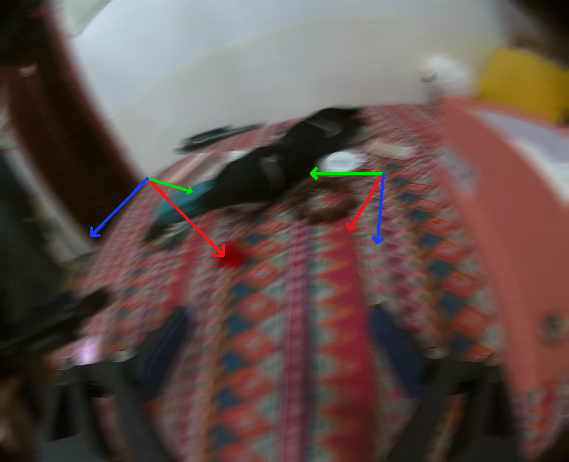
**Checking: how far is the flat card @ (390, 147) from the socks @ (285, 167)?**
21.7 cm

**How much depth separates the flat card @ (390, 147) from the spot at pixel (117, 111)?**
29.3 cm

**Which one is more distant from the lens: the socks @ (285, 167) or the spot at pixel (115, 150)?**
The spot at pixel (115, 150)

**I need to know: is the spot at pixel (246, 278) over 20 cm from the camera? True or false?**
True

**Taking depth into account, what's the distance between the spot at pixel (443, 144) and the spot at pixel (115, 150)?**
119.7 cm

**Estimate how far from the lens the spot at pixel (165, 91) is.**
64.5 cm

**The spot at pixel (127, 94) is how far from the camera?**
63.3 cm

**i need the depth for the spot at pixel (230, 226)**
35.7 cm

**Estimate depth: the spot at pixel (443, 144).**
24.9 cm

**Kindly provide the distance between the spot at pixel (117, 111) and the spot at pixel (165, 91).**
28.3 cm

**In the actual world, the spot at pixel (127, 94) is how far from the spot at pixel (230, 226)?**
82.6 cm

